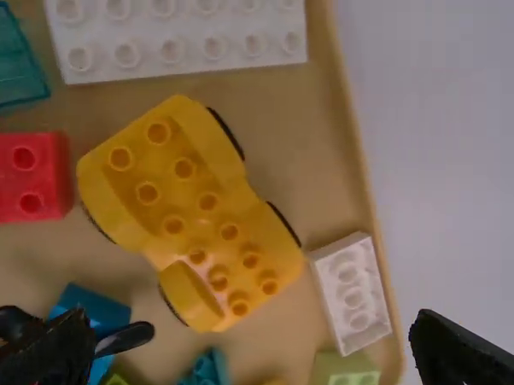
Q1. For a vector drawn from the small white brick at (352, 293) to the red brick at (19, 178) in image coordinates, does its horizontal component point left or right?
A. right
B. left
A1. B

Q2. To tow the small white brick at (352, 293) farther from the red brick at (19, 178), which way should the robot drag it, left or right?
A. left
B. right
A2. B

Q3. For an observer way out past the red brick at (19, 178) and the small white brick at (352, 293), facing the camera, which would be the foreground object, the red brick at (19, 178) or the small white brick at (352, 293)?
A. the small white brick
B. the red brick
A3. A

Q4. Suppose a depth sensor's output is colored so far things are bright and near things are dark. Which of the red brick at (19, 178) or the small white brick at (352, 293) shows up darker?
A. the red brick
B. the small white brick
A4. A

